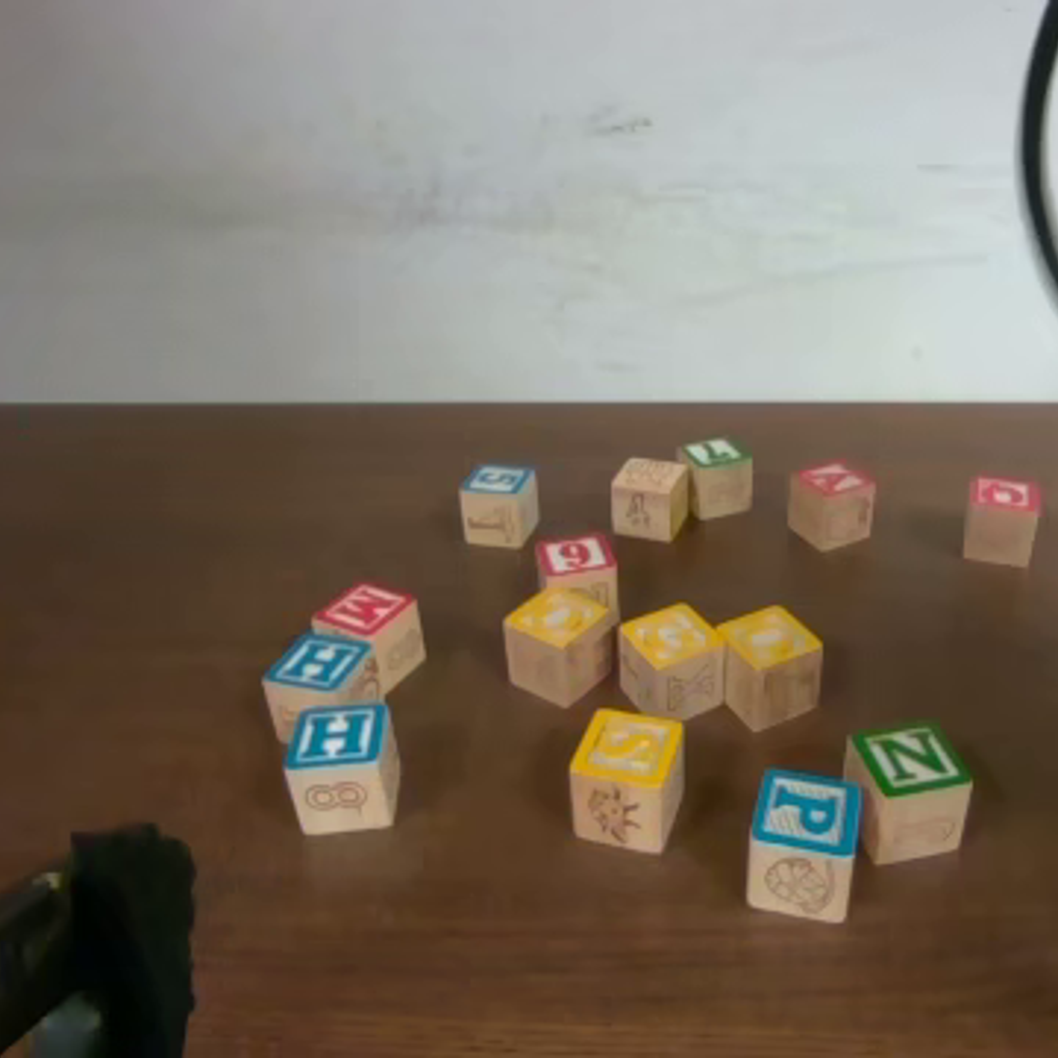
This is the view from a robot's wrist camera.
If the camera photo were rotated 360 degrees, which side of the stray cube near (806, 827) would the blue-faced cube near (342, 750) appear on: right or left? Return JSON.
Answer: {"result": "left"}
If I want to set a napkin beside the stray cube near (806, 827) on the side facing the blue-faced cube near (342, 750), which side of the stray cube near (806, 827) is that in the image, left or right? Return JSON.
Answer: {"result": "left"}
